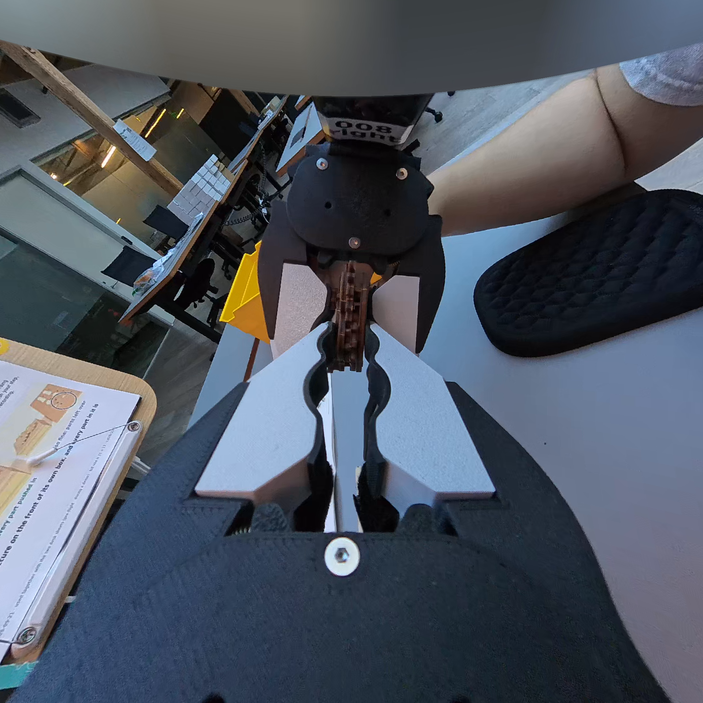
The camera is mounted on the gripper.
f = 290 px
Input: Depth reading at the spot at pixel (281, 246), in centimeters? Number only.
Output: 15.2
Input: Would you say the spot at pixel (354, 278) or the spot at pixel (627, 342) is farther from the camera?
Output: spot at pixel (627, 342)
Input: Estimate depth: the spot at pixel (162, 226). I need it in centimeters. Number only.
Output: 344.7
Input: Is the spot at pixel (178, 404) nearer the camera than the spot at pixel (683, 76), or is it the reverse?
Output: spot at pixel (683, 76)
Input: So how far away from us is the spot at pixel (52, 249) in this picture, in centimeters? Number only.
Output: 370.0
